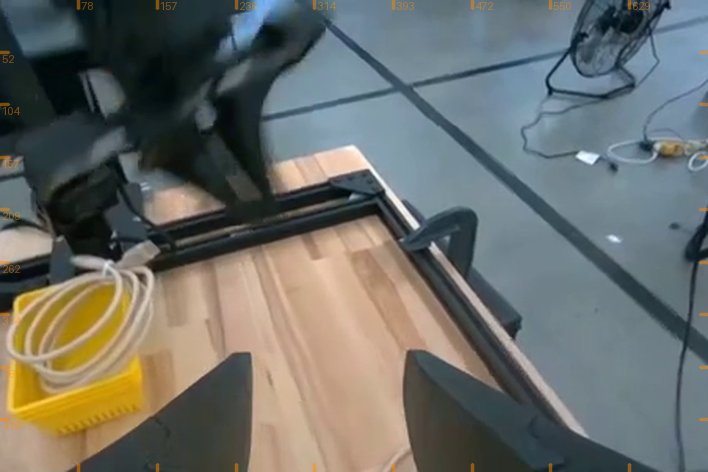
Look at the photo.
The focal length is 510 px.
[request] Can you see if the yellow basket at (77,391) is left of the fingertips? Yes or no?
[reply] yes
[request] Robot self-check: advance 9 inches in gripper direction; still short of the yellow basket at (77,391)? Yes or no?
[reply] yes
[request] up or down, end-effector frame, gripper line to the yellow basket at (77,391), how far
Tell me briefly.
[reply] Just 7.3 inches down.
